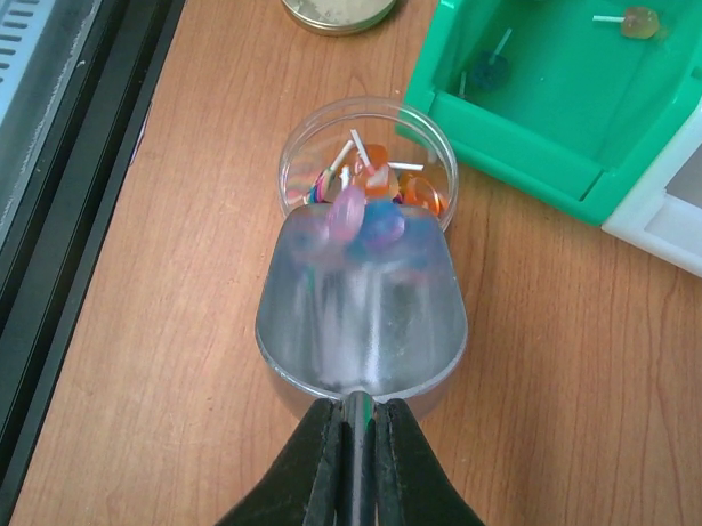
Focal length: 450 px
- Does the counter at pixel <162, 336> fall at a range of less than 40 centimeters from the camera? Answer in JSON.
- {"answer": true}
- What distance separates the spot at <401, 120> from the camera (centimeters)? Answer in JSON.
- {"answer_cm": 22.0}
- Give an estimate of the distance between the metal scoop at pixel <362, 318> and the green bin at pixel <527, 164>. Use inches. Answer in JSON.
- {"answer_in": 6.0}
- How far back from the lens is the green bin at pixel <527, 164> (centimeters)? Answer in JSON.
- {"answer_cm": 22.7}
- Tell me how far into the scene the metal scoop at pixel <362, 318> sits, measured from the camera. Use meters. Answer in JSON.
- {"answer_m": 0.120}
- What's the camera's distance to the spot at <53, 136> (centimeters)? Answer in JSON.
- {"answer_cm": 28.2}
